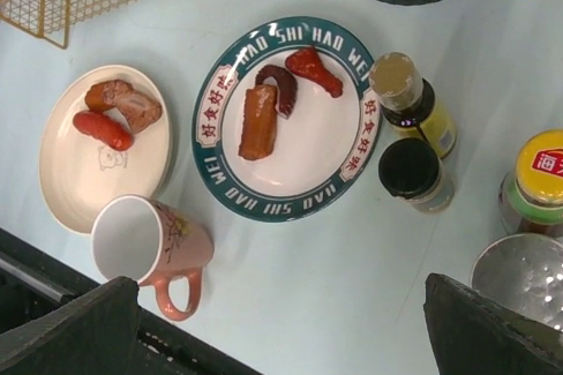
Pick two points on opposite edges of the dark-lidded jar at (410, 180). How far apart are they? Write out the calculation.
Physical span ≈ 3.8 cm
Edge pixels: (392, 194), (440, 160)
Span in pixels = √((440 - 392)² + (194 - 160)²) = 59 px
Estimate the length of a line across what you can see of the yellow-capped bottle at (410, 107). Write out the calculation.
Physical span ≈ 3.5 cm
Edge pixels: (388, 121), (434, 93)
Span in pixels = √((434 - 388)² + (121 - 93)²) = 54 px
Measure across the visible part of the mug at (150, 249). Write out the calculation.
Physical span ≈ 11.5 cm
Edge pixels: (98, 217), (200, 281)
Span in pixels = √((200 - 98)² + (281 - 217)²) = 120 px
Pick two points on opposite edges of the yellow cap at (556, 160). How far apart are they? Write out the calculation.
Physical span ≈ 3.3 cm
Edge pixels: (556, 129), (556, 203)
Span in pixels = 203 - 129 = 74 px
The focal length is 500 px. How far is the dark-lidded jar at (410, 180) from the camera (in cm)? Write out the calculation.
Distance = focal length × physical span / span in pixels = 500 × 3.8 / 59 = 32.2 cm
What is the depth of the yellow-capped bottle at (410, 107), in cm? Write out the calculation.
Distance = focal length × physical span / span in pixels = 500 × 3.5 / 54 = 32.4 cm
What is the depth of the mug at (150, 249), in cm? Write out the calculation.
Distance = focal length × physical span / span in pixels = 500 × 11.5 / 120 = 47.9 cm
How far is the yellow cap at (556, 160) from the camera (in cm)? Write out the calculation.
Distance = focal length × physical span / span in pixels = 500 × 3.3 / 74 = 22.3 cm
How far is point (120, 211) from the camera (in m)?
0.451
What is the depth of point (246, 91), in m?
0.491
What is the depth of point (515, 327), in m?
0.099
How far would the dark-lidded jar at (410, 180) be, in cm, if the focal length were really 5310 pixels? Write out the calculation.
Distance = focal length × physical span / span in pixels = 5310 × 3.8 / 59 = 342.0 cm
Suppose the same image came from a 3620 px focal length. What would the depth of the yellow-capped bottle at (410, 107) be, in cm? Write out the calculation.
Distance = focal length × physical span / span in pixels = 3620 × 3.5 / 54 = 234.6 cm
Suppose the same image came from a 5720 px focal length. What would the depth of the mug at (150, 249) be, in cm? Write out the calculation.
Distance = focal length × physical span / span in pixels = 5720 × 11.5 / 120 = 548.2 cm
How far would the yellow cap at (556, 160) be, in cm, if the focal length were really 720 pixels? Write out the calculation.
Distance = focal length × physical span / span in pixels = 720 × 3.3 / 74 = 32.1 cm
